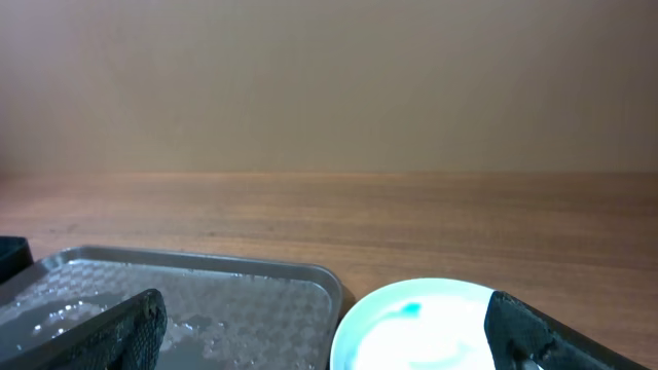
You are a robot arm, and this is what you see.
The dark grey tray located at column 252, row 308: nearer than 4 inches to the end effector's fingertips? no
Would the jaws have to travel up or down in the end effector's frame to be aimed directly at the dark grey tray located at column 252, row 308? down
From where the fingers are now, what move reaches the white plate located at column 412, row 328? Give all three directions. right by 3.0 inches, down by 6.8 inches, forward by 5.8 inches
